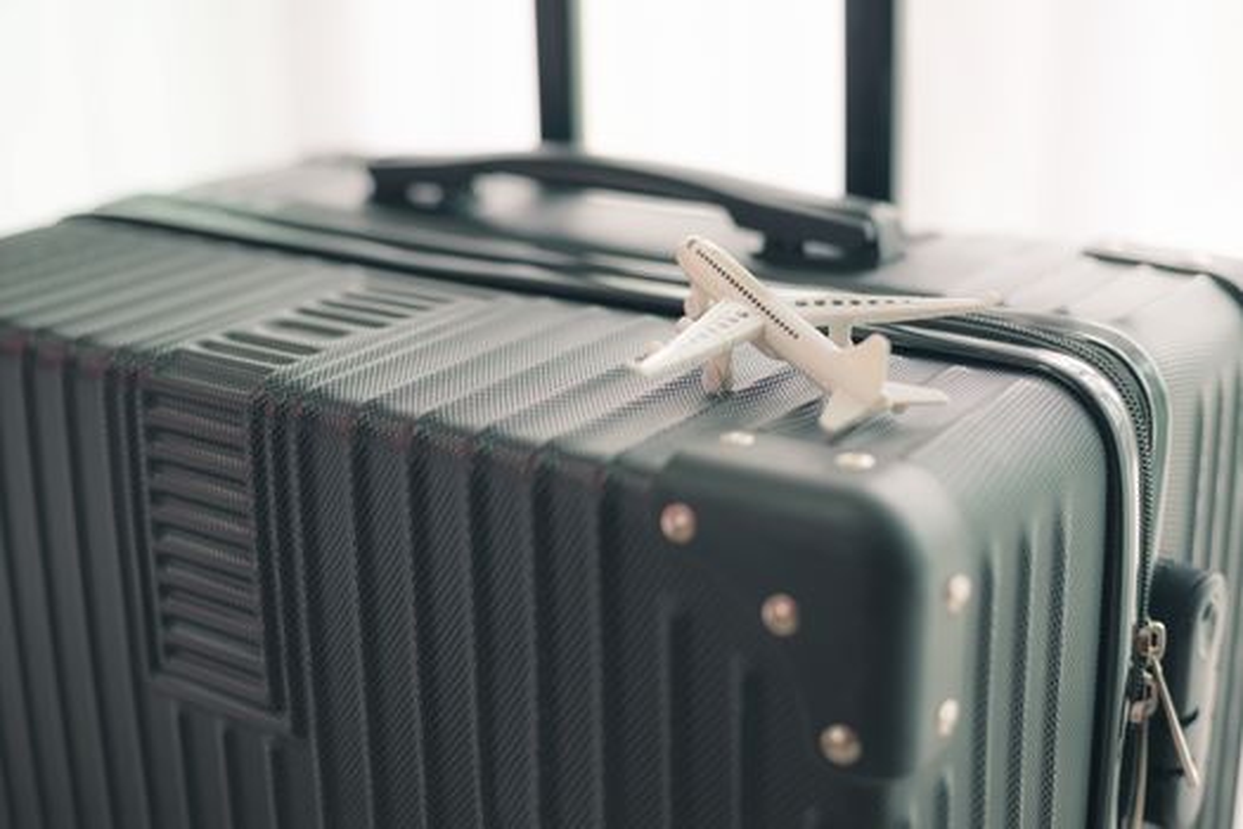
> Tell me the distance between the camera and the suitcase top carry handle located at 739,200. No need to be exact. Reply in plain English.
The suitcase top carry handle located at 739,200 has a depth from the camera of 27 in.
